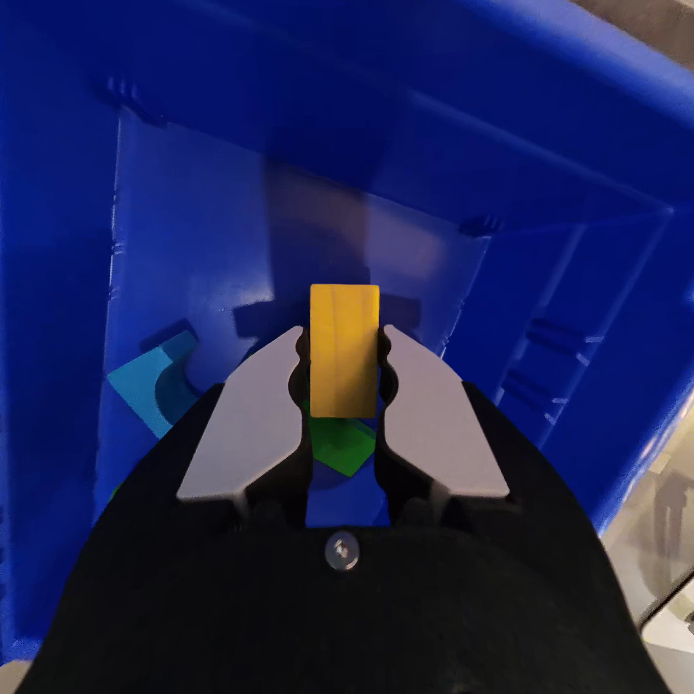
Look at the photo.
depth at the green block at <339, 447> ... 169 mm
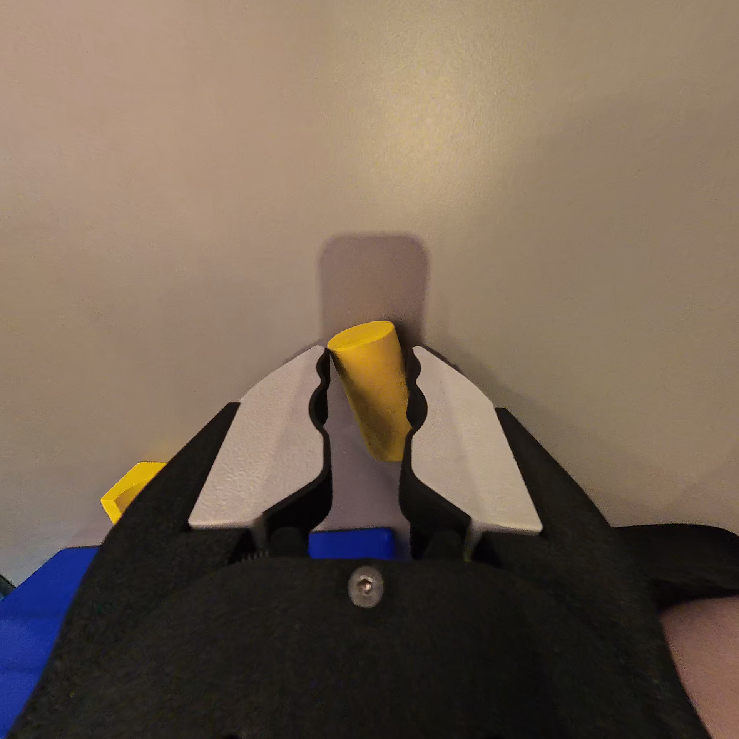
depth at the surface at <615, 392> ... 153 mm
